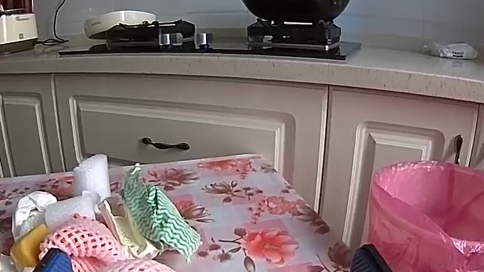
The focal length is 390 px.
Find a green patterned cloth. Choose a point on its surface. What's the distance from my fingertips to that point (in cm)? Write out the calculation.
Where the fingertips would meet: at (216, 257), depth: about 12.9 cm
Green patterned cloth: at (149, 207), depth: about 44.1 cm
Forward = object depth - fingertip depth = 44.1 - 12.9 = 31.2 cm
Right of the fingertips: about -7.5 cm
Down from the fingertips: about 2.9 cm
Distance = sqrt(forward^2 + right^2 + down^2) = sqrt(31.2^2 + (-7.5)^2 + 2.9^2) = 32.2 cm
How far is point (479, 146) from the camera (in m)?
0.600
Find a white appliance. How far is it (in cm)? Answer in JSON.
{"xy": [4, 31], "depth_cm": 140.5}
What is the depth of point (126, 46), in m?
1.033
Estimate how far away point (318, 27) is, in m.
0.869
